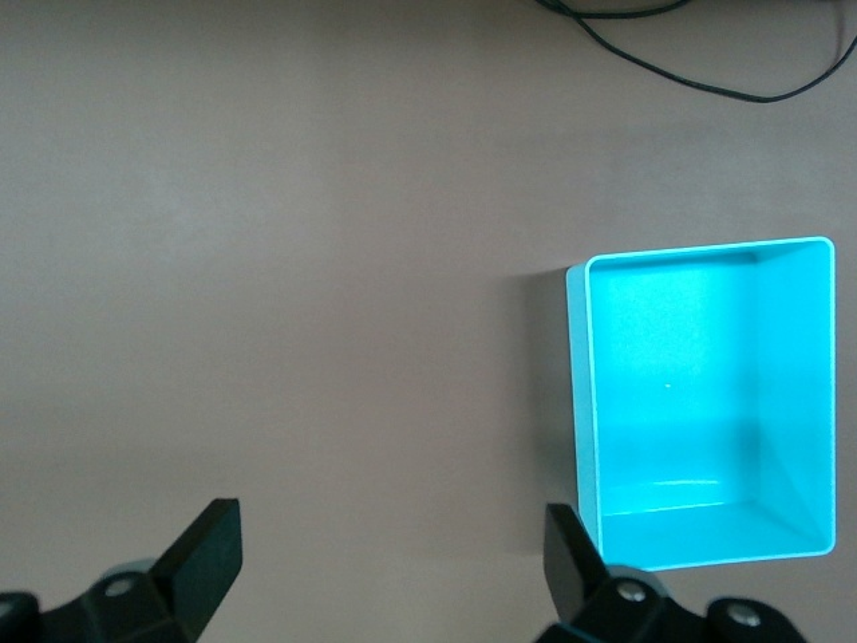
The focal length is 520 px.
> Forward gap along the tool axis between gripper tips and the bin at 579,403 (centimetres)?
39.3 centimetres
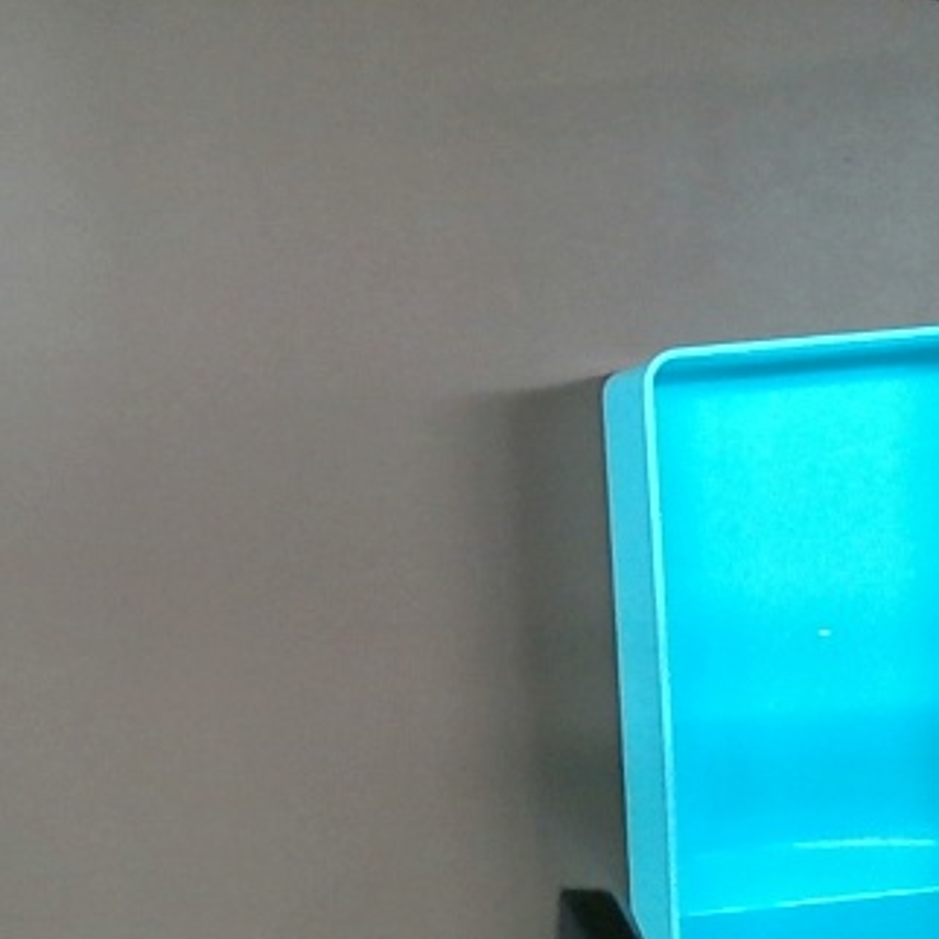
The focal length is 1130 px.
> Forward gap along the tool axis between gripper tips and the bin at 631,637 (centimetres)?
38.9 centimetres
